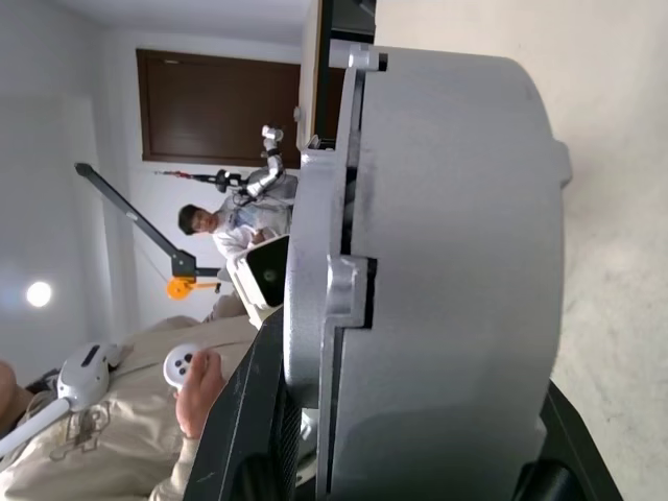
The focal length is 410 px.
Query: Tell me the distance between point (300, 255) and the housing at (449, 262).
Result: Around 1in
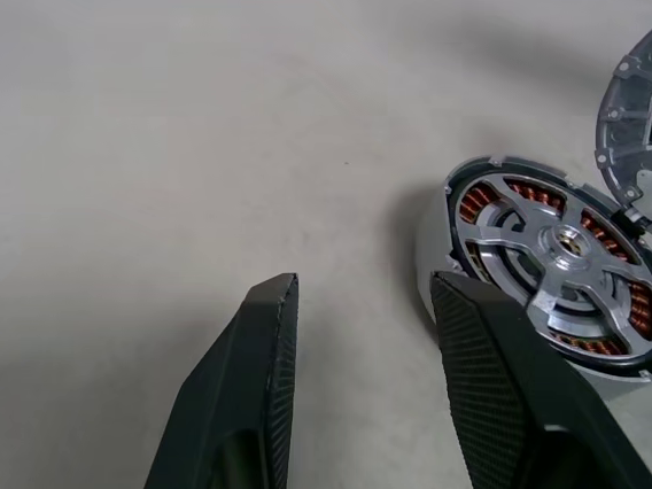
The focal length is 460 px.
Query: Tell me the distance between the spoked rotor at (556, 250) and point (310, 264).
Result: Around 3in
